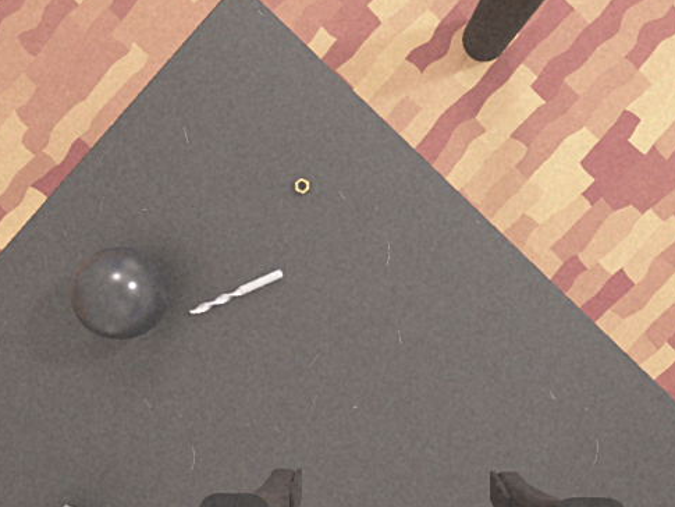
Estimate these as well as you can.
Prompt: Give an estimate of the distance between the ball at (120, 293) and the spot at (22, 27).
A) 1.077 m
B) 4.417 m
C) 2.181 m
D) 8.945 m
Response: A) 1.077 m

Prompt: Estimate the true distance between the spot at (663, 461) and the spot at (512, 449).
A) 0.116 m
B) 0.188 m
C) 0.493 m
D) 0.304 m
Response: A) 0.116 m

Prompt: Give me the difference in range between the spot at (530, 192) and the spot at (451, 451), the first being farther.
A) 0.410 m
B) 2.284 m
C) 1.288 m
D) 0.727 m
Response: D) 0.727 m

